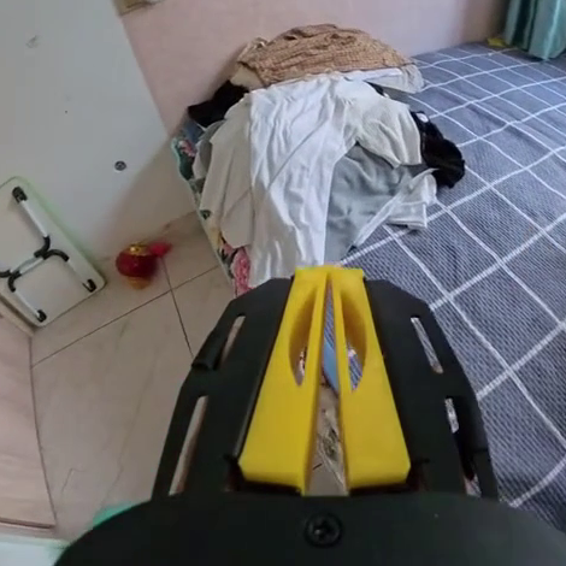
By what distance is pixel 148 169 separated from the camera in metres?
1.35

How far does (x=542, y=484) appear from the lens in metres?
0.39

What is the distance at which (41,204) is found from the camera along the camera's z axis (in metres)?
1.21

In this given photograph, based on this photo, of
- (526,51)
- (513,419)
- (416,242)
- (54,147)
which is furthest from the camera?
(526,51)

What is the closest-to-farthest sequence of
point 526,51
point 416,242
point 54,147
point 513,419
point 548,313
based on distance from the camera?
point 513,419
point 548,313
point 416,242
point 54,147
point 526,51

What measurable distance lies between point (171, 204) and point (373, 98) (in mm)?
1053

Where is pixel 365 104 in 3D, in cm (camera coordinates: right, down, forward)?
(20.5, -46.3, 78.2)

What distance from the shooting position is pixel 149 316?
143.8 cm

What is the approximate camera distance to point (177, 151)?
46.11 inches

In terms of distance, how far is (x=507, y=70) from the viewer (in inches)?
46.96

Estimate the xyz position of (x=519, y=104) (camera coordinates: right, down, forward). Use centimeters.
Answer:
(91.4, -70.6, 100.0)

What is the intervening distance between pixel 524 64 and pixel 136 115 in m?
1.87

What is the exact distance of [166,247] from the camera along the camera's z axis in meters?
1.62

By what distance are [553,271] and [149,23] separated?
144.8cm

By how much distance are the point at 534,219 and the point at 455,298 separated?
34.1 cm

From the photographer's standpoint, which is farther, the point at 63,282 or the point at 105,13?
the point at 63,282

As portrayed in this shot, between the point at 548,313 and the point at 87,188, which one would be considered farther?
the point at 87,188

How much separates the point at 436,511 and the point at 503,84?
1.67 metres

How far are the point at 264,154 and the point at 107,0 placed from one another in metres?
0.88

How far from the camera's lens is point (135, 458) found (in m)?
1.08

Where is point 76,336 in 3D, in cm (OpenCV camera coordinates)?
(-99.7, 26.0, 146.7)

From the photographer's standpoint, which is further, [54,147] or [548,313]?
[54,147]

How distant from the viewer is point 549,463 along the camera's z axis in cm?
40.8
